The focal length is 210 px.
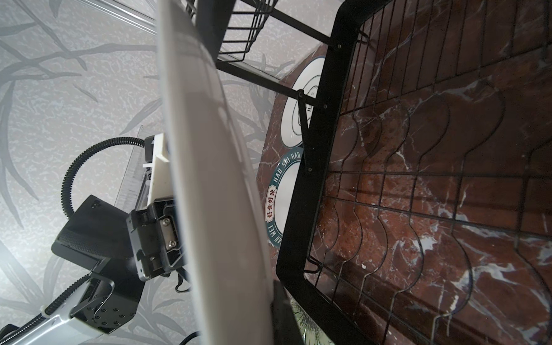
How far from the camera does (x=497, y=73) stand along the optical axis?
0.205 meters

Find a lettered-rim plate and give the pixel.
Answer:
(279, 188)

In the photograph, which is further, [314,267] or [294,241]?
[314,267]

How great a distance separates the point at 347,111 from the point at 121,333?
35.03 inches

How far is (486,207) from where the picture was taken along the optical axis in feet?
0.619

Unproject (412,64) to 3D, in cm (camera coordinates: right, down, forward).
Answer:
(17.5, -13.0, 28.3)

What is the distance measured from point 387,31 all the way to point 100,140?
0.763 m

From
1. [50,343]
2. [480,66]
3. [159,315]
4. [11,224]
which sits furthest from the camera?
[159,315]

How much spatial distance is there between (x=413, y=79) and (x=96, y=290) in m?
0.471

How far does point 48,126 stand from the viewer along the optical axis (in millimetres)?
544

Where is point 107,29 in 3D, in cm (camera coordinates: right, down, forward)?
(-51.5, -40.6, 59.6)

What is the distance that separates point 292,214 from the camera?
322mm

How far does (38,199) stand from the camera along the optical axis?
21.30 inches

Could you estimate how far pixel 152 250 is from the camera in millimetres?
193

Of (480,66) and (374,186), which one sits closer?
(480,66)

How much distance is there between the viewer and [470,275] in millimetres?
188

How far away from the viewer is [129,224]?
0.196m

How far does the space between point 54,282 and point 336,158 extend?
0.837 meters
